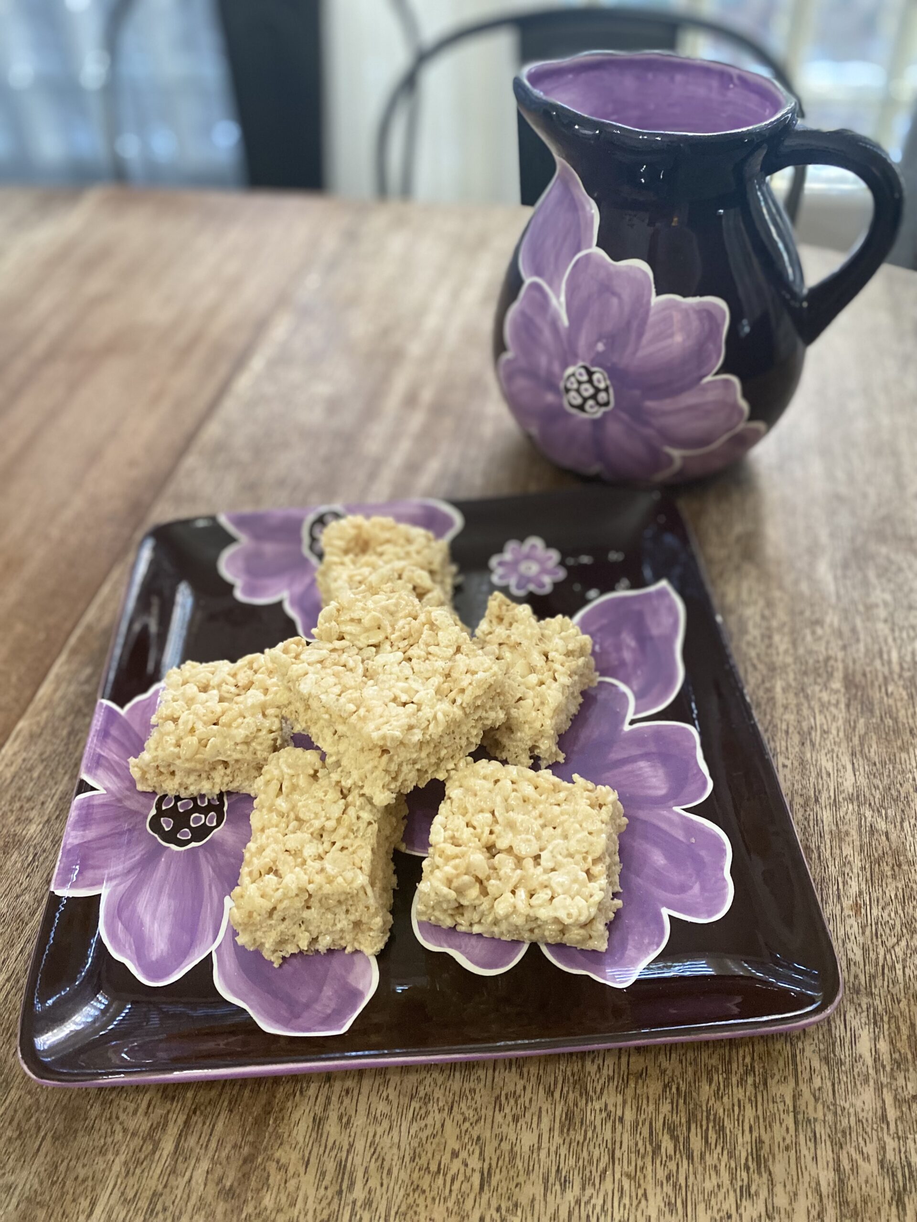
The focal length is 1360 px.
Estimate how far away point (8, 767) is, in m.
0.556
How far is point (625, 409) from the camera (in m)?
0.600
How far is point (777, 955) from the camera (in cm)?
46.5
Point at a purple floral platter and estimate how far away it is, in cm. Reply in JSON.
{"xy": [429, 981], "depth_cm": 46.6}
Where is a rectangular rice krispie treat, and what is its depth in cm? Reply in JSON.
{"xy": [393, 693], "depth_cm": 50.1}
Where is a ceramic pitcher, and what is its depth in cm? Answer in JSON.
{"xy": [666, 264], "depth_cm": 55.7}
